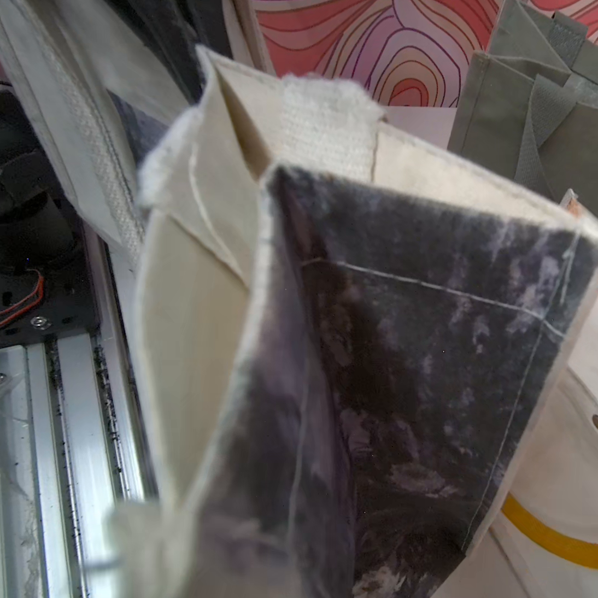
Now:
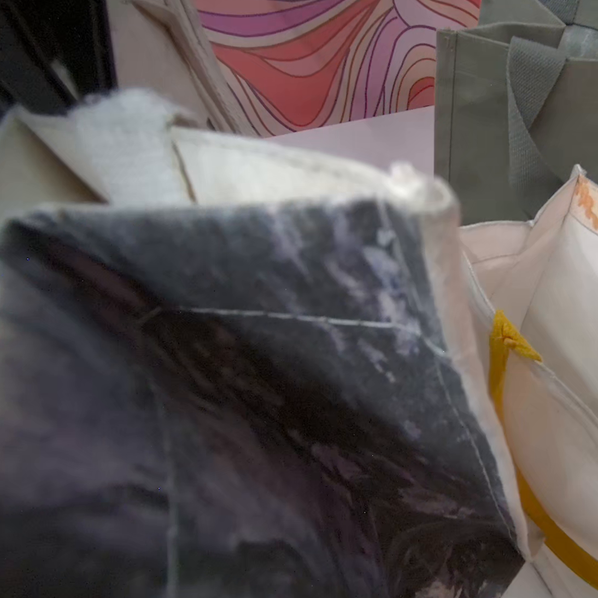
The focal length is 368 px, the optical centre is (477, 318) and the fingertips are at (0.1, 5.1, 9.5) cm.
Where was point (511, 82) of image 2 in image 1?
[531, 110]
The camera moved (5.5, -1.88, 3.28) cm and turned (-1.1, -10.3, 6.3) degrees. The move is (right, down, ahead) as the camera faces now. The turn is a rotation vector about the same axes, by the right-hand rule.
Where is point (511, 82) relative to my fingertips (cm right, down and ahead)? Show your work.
Match in image 1: (531, 110)
Lens distortion: small
With the camera's turn undone = (531, 110) rotated by (1.1, 10.3, -6.3) degrees = (577, 84)
Disparity in x = 577 - 511 = 66 px
Pixels from centre = 577 - 477 = 100 px
Depth = (focal length * move right - pixels from centre * move ahead) / disparity = (368 * 5.5 - 100 * 3.28) / 66 = (2024 - 328) / 66 = 1696 / 66 = 25.7 cm
Right of the camera ≈ 2.4 cm
Down from the camera ≈ -15.4 cm
Offset = (right, down, depth) - fingertips = (2.4, -15.4, 25.7) - (0.1, 5.1, 9.5) = (2.3, -20.5, 16.2) cm
Is that point where the fingertips would close? no
